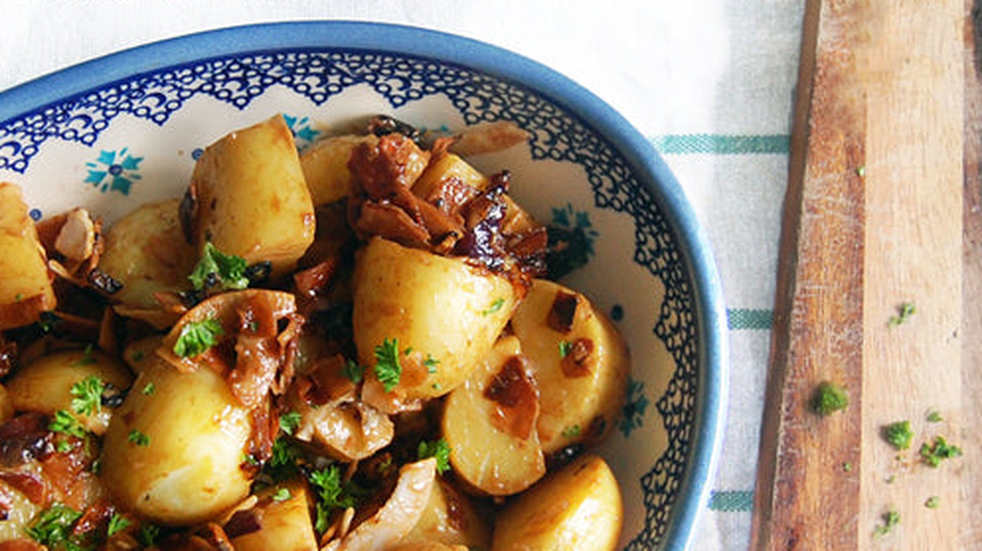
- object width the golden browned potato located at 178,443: 3 centimetres
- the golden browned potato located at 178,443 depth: 42 centimetres
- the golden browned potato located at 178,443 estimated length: 5 centimetres
